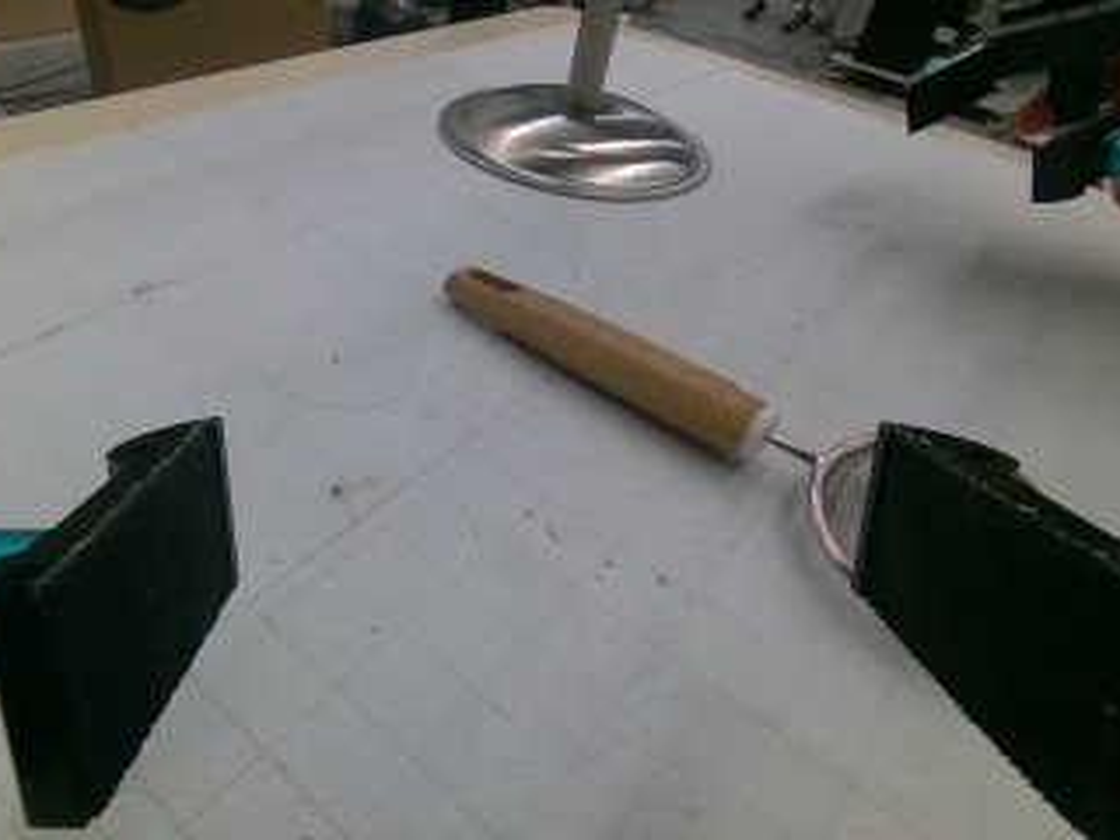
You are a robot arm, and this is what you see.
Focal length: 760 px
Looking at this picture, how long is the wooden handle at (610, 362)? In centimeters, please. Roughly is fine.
Around 12 centimeters, longest side.
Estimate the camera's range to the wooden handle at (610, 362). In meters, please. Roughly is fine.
Somewhere near 0.24 meters.
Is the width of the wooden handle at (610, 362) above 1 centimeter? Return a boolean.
true
